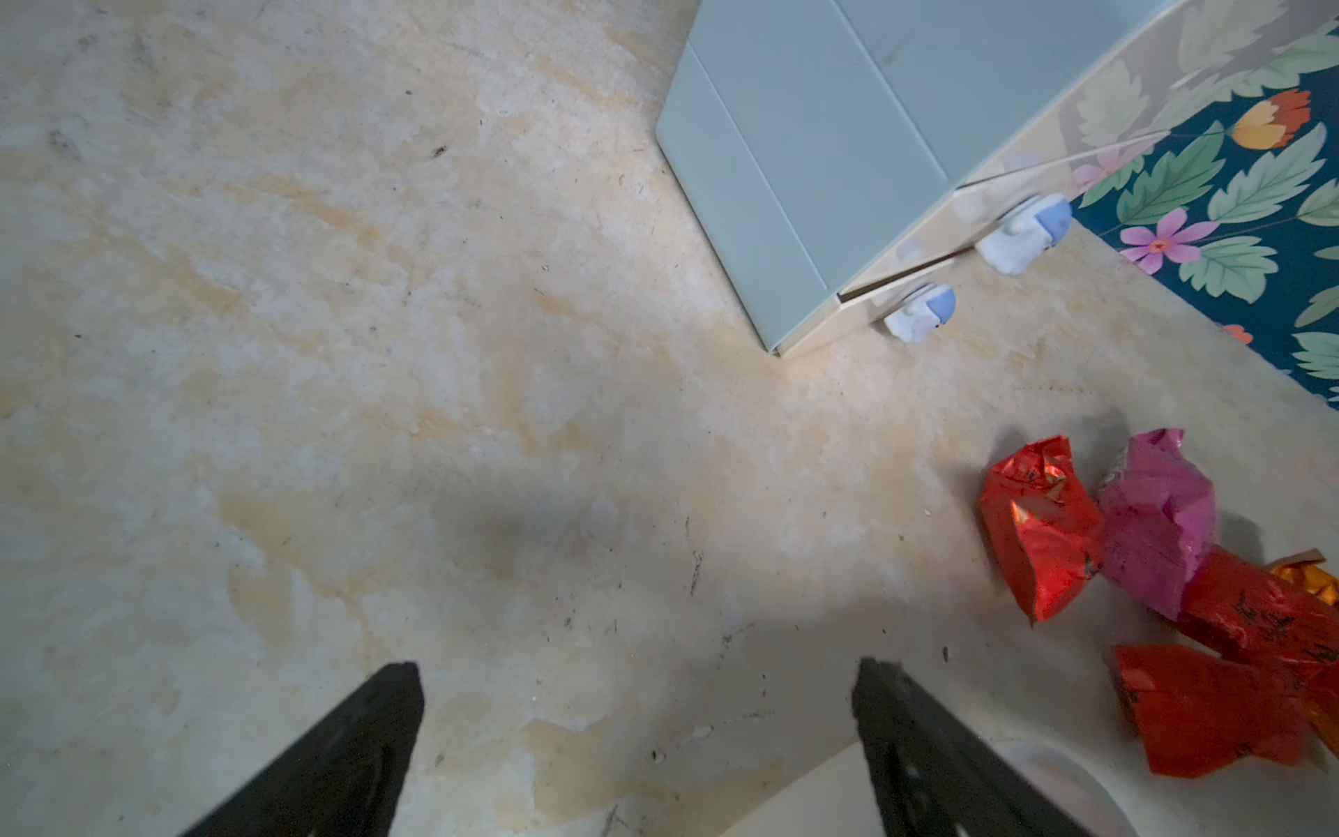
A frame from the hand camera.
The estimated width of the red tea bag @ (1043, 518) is 5.2 cm.
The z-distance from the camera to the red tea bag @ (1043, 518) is 21.0 cm.
